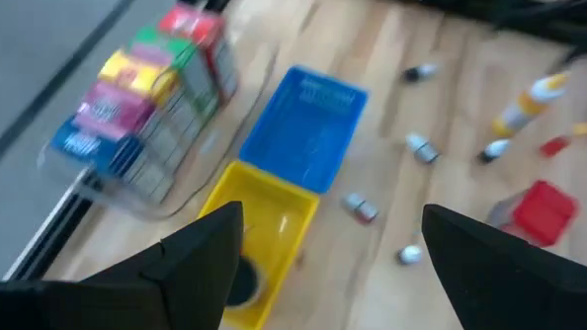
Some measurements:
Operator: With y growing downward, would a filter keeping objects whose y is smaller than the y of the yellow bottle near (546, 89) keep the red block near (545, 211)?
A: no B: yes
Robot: A
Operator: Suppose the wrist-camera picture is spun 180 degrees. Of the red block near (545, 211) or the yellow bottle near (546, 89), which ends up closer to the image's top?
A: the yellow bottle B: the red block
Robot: B
